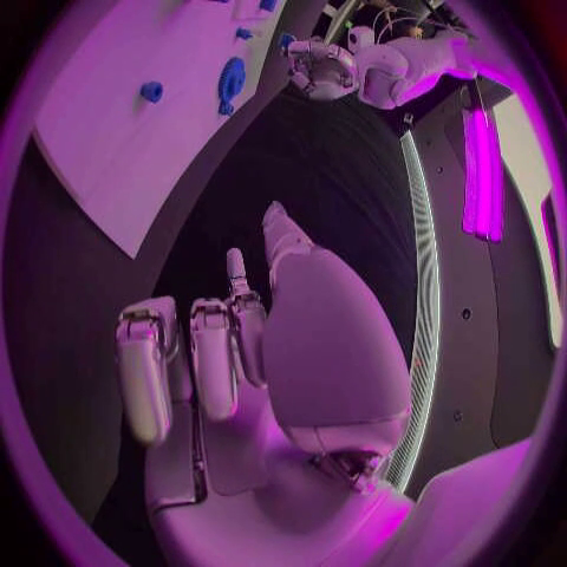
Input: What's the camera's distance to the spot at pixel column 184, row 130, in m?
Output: 0.154 m
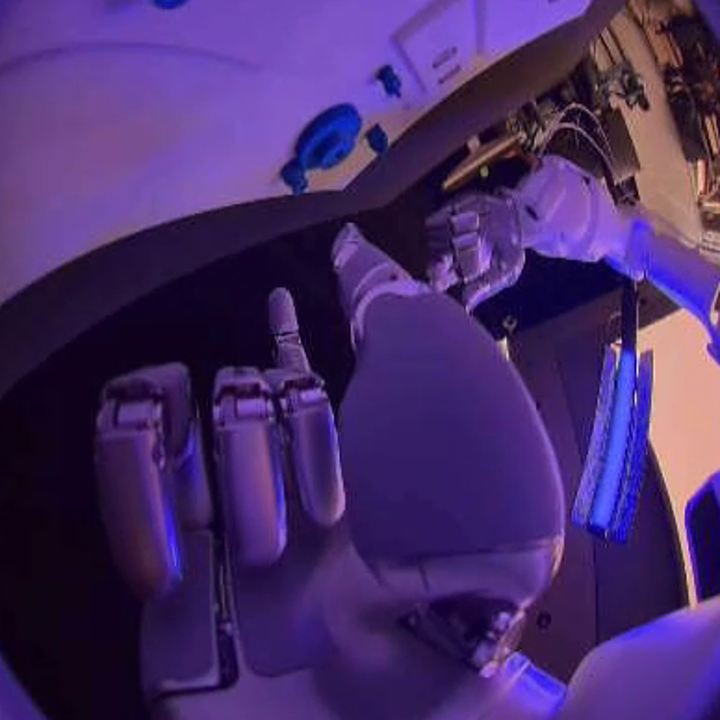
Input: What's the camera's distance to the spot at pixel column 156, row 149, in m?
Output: 0.085 m
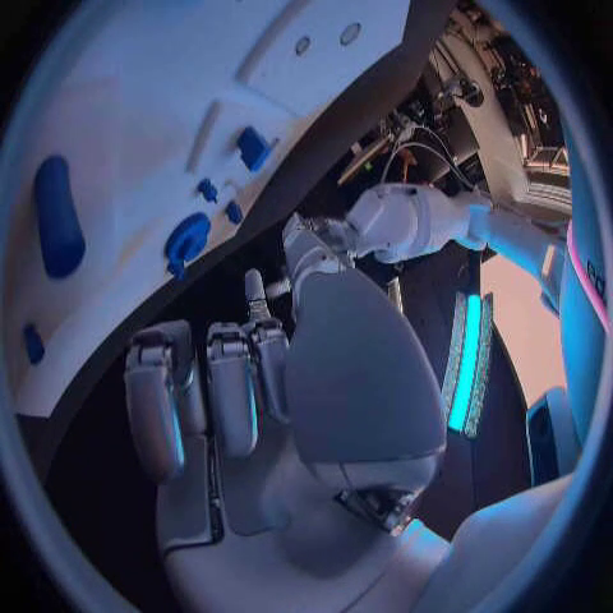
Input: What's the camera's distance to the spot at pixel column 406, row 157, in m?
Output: 1.296 m
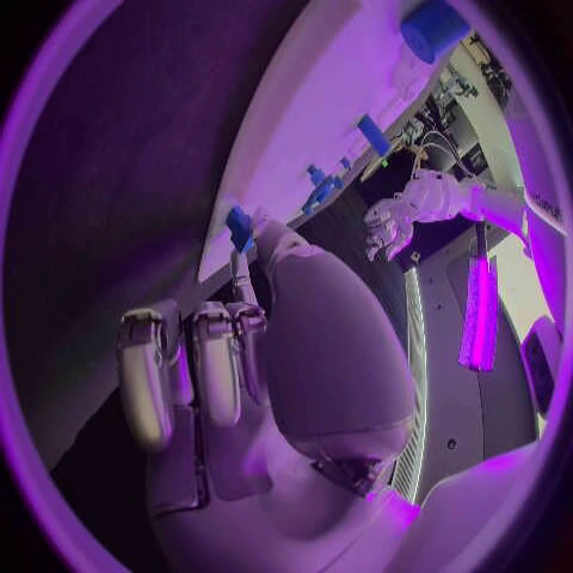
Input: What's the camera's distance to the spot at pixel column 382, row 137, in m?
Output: 0.115 m
